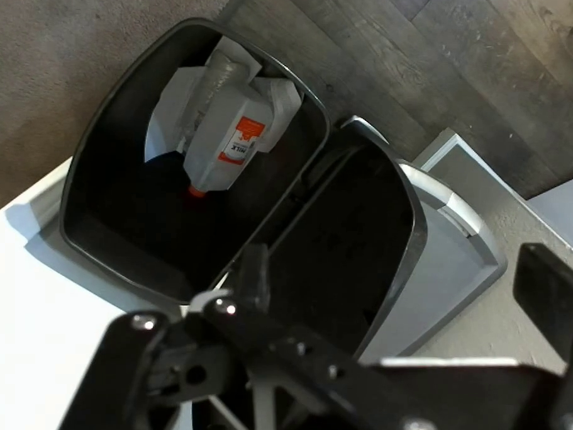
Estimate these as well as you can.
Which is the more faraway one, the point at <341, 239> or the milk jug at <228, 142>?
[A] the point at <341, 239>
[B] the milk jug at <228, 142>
B

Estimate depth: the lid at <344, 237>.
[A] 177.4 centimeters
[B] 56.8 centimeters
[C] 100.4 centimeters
B

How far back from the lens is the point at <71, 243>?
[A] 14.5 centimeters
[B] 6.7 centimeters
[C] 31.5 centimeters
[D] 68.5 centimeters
D

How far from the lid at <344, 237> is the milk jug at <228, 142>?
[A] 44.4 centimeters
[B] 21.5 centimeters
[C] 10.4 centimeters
A

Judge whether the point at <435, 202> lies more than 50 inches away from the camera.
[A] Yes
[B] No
B

